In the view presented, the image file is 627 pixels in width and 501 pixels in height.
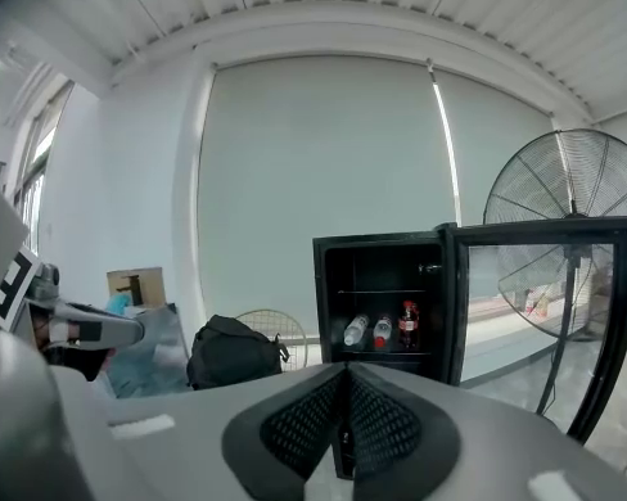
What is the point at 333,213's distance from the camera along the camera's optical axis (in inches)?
46.46

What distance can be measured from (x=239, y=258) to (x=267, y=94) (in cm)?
118.0

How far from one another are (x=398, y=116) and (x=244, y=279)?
1508mm

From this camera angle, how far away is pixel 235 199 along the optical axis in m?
1.240

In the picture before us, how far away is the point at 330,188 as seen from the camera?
1180 millimetres

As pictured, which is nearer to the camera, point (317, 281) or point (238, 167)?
point (317, 281)

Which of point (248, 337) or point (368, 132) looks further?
point (368, 132)

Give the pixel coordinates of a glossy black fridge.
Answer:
(383, 248)

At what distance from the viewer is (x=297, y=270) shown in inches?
47.44

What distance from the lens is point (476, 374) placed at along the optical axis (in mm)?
880

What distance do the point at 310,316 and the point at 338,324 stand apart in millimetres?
624

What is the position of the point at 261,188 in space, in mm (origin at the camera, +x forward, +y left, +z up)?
(1222, 333, 393)

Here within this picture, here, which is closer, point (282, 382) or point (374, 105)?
point (282, 382)

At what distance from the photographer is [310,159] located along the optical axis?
119.1cm

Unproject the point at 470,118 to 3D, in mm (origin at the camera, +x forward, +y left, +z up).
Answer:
(1070, -1168, 1080)

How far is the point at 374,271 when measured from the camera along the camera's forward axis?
0.800 metres

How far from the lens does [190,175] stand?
4.011 ft

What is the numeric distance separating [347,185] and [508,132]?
1.536 m
